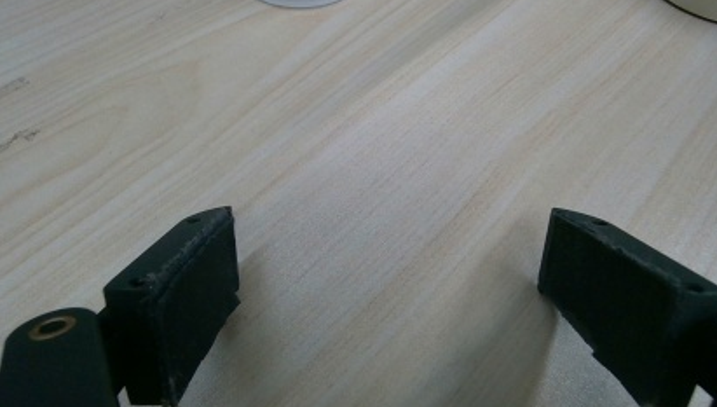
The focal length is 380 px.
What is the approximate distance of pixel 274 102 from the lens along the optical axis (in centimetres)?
13.4

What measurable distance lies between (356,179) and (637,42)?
5.07 inches

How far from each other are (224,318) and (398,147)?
0.243 feet

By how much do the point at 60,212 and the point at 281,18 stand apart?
10.7 cm

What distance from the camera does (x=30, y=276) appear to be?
0.10m

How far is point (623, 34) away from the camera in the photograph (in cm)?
15.3

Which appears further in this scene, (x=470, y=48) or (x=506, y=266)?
(x=470, y=48)

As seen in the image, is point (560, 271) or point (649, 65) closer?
point (560, 271)

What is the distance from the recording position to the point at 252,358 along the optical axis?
9.5 cm

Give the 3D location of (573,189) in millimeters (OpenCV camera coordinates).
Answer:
(67, -4, 119)

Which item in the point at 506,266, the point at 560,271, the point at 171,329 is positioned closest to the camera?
the point at 171,329

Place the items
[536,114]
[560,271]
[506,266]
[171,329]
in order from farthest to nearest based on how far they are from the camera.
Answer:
[536,114]
[506,266]
[560,271]
[171,329]

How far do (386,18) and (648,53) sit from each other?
10.4cm

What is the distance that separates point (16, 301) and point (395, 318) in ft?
0.34

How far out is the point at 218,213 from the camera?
3.31 inches

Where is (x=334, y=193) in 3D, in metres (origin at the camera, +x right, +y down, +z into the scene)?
(-0.008, -0.003, 0.117)

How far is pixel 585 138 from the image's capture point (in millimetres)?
128

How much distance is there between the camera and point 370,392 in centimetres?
9.2

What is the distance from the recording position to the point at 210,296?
0.246 ft

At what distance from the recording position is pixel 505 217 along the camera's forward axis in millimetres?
114

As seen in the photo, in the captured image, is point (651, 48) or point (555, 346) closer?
point (555, 346)

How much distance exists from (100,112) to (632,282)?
16.1 cm

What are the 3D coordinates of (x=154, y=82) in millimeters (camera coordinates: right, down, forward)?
(-75, -45, 138)
